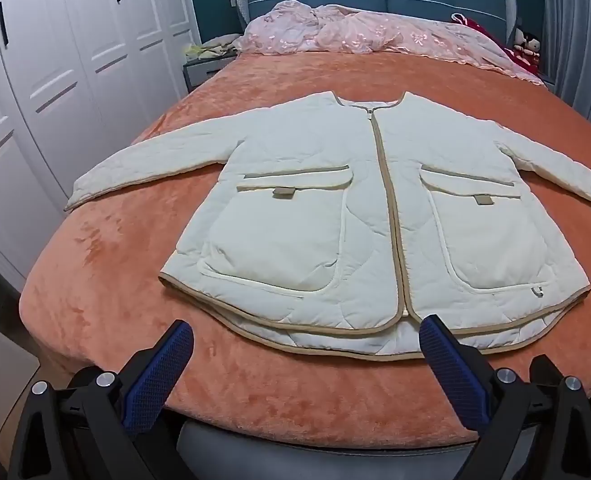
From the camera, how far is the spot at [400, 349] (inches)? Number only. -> 8.6
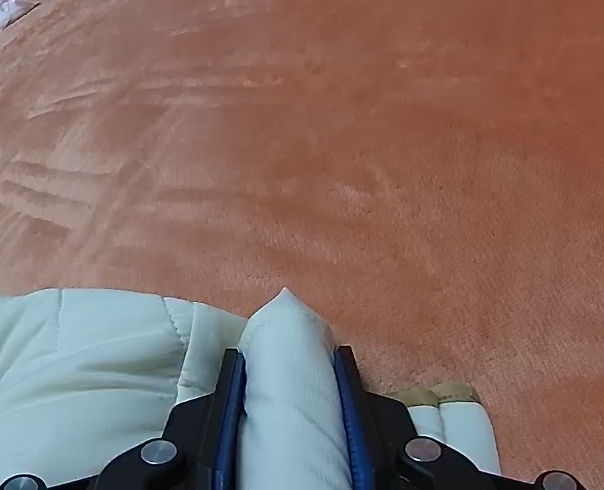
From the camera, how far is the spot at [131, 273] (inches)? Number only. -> 6.7
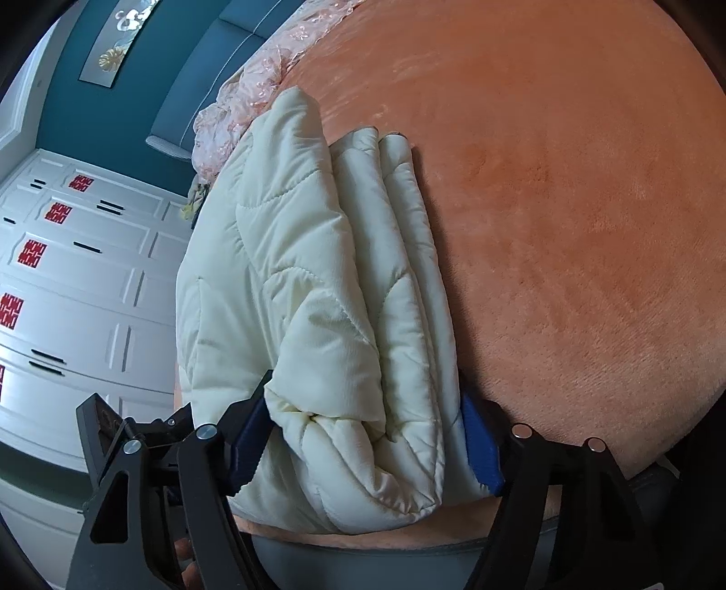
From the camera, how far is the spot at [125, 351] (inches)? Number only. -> 40.5
